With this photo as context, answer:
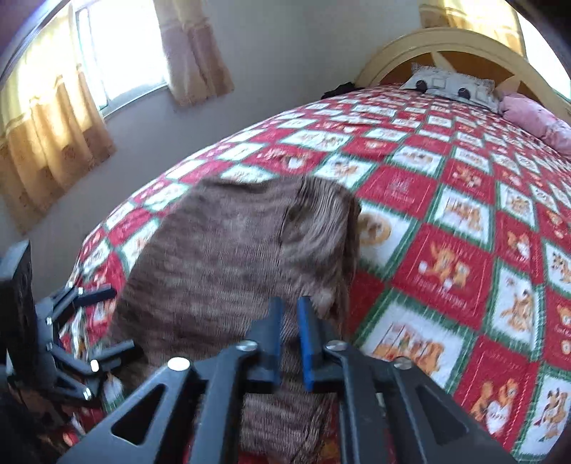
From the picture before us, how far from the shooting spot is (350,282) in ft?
0.564

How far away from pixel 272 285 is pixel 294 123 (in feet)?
1.712

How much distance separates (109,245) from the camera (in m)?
0.296

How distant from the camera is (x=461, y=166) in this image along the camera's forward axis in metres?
0.257

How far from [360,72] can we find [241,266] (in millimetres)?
1840

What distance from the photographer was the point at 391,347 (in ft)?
0.417

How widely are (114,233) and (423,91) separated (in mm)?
1487

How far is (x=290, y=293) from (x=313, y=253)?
1.29 inches

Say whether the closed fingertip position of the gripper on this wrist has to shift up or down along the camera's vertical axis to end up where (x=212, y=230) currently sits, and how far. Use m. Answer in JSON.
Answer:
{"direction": "up", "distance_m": 0.050}

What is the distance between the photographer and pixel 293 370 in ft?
0.348

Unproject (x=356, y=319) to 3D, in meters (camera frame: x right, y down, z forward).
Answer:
(0.050, 0.055, 0.149)

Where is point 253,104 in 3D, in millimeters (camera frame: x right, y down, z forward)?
(-248, -1001, 1314)

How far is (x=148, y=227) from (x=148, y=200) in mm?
116

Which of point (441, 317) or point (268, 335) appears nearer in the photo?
point (268, 335)

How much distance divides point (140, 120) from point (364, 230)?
4.359 ft

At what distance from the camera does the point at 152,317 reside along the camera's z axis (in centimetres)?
13.8

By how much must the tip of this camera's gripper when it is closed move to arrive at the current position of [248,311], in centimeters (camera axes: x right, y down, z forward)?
(-2.7, 0.7, 0.9)

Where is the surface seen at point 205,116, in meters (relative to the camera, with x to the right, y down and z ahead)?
(-0.523, -0.811, 1.135)

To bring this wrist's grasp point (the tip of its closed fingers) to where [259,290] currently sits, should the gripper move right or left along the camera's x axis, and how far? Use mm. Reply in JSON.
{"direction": "left", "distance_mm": 21}

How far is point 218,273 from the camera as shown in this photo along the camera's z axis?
162mm

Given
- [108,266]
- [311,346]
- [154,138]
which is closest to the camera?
[311,346]

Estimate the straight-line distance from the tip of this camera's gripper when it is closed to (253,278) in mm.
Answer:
38

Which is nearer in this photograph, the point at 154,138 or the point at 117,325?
the point at 117,325

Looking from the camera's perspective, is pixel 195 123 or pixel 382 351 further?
pixel 195 123

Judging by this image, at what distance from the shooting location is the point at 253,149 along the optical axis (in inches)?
17.27

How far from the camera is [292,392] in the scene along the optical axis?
0.322 ft

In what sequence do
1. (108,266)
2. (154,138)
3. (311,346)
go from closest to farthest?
(311,346), (108,266), (154,138)
